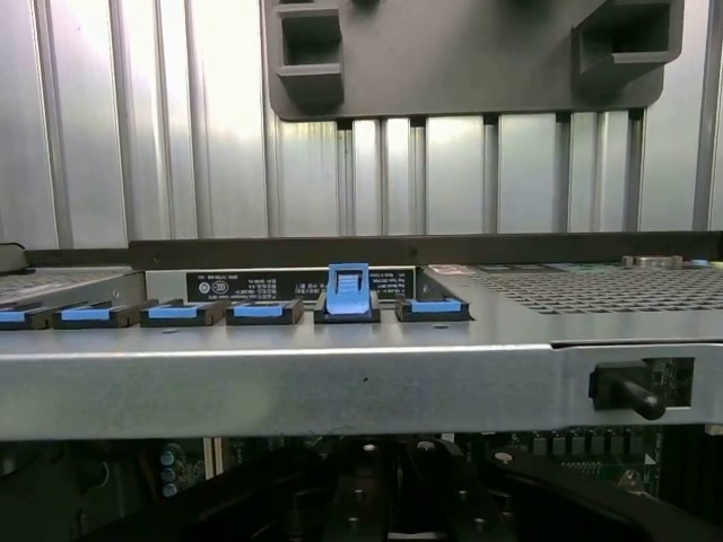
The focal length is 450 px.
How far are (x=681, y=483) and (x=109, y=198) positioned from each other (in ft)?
1.16

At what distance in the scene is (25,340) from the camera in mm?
93

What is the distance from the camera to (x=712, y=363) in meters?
0.08

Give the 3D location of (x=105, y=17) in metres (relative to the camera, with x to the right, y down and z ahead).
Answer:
(-0.136, -0.139, 0.235)

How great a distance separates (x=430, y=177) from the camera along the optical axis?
0.24 metres

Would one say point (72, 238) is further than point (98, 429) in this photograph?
Yes

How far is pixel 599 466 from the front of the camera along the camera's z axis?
0.24m

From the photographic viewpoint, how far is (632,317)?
103 millimetres

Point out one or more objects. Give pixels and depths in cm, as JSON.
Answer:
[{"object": "black strip label", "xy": [296, 283], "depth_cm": 23.6}, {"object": "blue clips", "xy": [347, 289], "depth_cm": 11.5}]

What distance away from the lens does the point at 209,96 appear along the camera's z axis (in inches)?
9.43

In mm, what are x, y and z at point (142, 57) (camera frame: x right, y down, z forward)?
(-117, -118, 237)

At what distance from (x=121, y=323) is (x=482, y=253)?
0.586 ft

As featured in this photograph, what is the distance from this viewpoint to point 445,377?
82 mm

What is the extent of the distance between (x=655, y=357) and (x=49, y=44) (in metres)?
0.30

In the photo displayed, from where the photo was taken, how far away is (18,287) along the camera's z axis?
18.5cm

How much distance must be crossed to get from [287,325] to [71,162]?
0.21 metres

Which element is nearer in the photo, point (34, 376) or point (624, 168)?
point (34, 376)

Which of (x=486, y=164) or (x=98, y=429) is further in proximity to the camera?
(x=486, y=164)
